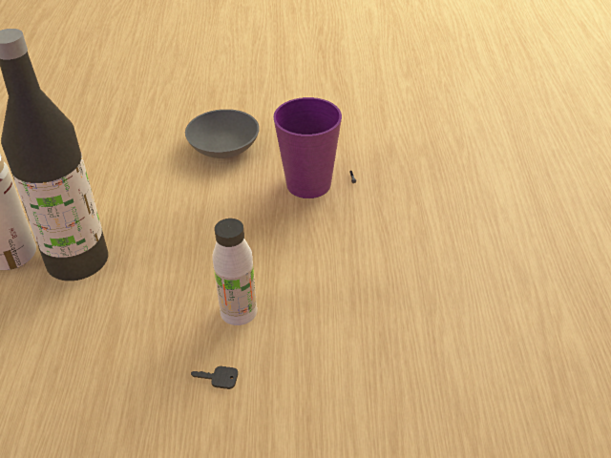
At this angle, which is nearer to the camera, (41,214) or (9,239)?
(41,214)

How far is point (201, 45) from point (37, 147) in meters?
0.60

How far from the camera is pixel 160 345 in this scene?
2.683ft

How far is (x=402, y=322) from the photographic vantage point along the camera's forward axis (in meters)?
0.84

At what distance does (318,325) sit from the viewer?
2.738 feet

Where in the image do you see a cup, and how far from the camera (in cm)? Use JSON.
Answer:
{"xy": [307, 151], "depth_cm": 93.1}

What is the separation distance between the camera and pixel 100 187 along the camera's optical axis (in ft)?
3.35

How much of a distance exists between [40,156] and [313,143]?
1.058ft

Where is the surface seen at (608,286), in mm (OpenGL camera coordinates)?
(353, -67, -870)

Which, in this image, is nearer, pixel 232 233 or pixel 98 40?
pixel 232 233

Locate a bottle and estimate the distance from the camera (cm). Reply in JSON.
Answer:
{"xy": [49, 170], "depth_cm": 78.3}

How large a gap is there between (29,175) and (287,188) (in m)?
0.35

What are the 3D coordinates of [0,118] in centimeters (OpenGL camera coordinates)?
(-46.9, 16.9, -114.9)

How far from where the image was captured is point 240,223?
770 millimetres

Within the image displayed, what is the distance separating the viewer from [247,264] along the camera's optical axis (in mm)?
784

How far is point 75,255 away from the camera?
2.846 feet

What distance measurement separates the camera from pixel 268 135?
1.10m

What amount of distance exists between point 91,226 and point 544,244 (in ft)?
1.79

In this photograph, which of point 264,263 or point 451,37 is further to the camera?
point 451,37
